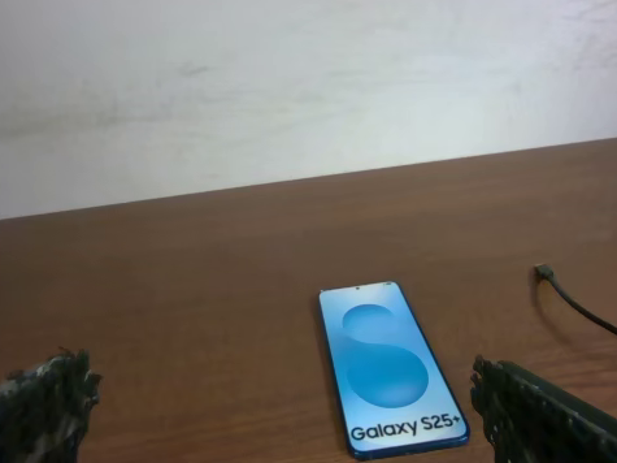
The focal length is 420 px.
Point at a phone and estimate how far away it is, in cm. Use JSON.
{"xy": [403, 418], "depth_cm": 26.9}
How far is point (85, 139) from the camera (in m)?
0.58
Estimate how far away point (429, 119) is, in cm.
61.5
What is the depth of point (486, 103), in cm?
61.3
